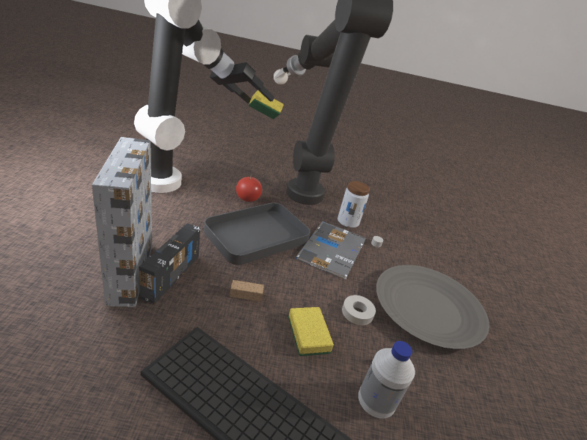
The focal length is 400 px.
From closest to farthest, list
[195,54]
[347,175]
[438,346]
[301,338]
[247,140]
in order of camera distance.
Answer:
[301,338] < [438,346] < [195,54] < [347,175] < [247,140]

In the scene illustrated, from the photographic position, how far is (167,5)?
0.890 m

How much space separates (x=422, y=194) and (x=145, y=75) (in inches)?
59.73

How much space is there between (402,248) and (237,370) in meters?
0.625

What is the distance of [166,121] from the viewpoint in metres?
1.037

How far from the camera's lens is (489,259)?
1.160 metres

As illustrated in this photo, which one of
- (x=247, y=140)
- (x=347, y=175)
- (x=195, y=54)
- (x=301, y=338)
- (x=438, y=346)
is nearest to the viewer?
(x=301, y=338)

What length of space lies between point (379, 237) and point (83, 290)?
747mm

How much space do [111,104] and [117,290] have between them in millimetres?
1146

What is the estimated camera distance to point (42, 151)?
1216 mm

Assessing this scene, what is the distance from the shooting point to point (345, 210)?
3.743 feet

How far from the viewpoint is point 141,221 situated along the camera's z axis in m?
0.775

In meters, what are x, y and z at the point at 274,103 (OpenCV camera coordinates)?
(-0.065, -0.391, 1.320)

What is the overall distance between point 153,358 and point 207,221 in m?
0.414

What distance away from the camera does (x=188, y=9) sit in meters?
0.931

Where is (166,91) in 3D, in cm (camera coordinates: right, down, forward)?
(-32.5, -33.0, 101.4)

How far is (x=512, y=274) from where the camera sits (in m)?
1.119

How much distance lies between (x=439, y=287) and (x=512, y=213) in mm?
659

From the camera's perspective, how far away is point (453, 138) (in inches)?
82.38

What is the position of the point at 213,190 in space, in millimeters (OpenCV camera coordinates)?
(-245, -91, 1207)

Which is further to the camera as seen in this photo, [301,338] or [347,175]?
[347,175]

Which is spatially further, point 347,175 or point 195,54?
point 347,175
